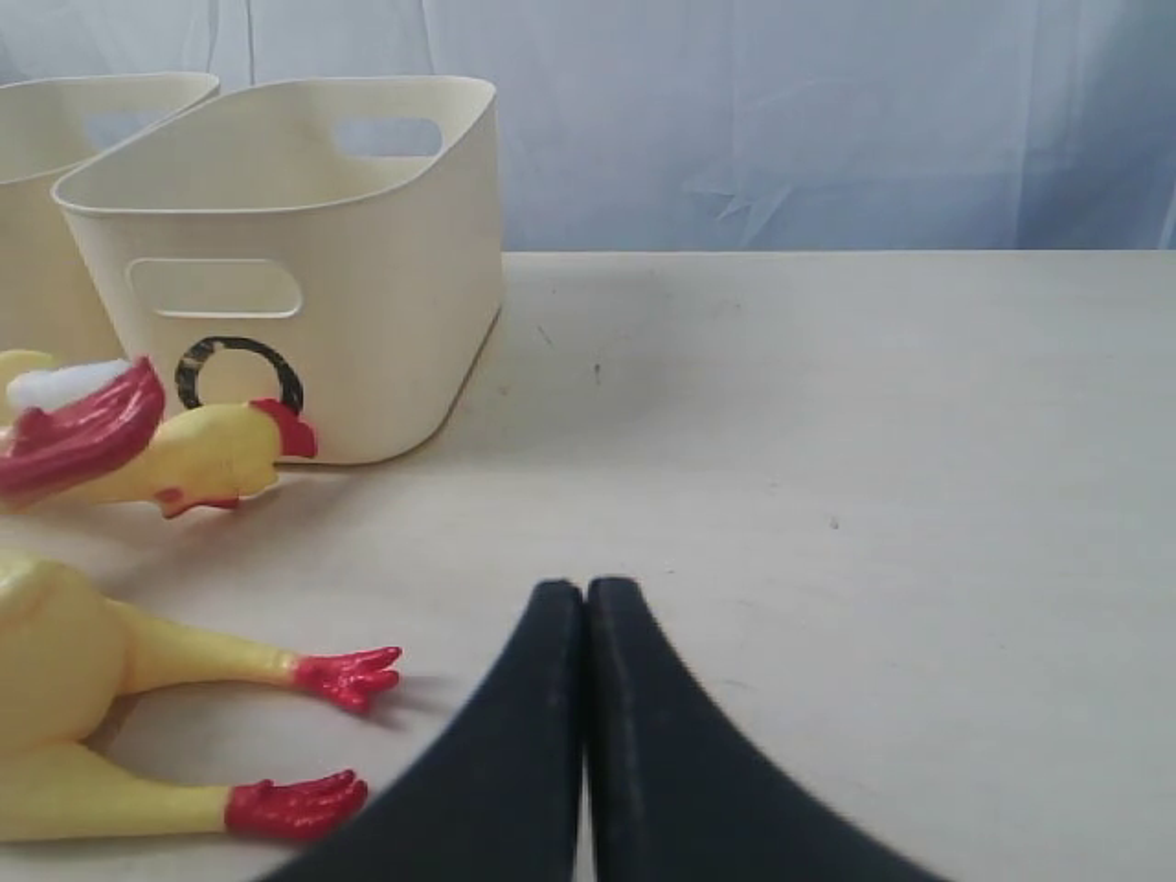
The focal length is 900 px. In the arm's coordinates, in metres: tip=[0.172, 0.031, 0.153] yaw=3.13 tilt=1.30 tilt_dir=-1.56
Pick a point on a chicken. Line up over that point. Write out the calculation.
Chicken: at (79, 651)
Going straight down, the gripper lands: below the image
Gap right in the image ≈ -0.175 m
Gap up in the image ≈ 0.123 m
Image right, in the arm's axes = (cos(yaw), sin(yaw)) = (cos(3.13), sin(3.13)) = (-1.000, 0.012)
Image up, in the arm's axes = (-sin(yaw), cos(yaw)) = (-0.012, -1.000)
Move = gap right × image right + gap up × image up = -0.175 × (-1.000, 0.012) + 0.123 × (-0.012, -1.000) = (0.174, -0.125) m
Goal = tip + move = (0.172, 0.031) + (0.174, -0.125) = (0.346, -0.094) m
Distance to move = √(0.174² + (-0.125)²) = 0.214 m
Already lined up (within 0.02 m)? 0.214 ≥ 0.02, so no
